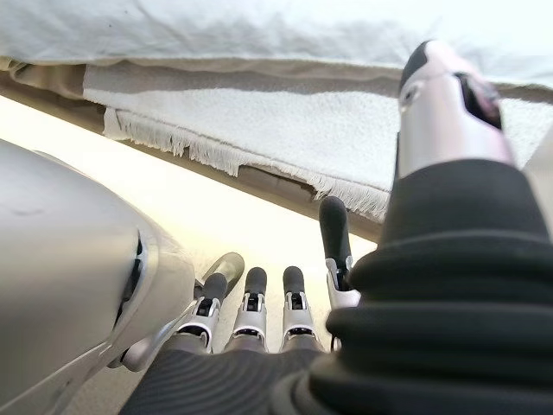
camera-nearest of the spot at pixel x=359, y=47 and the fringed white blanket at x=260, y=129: The spot at pixel x=359, y=47
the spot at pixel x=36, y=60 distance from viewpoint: 33 cm
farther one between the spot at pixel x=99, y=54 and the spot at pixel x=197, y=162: The spot at pixel x=197, y=162
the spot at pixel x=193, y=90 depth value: 36 cm
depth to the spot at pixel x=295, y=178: 37 cm
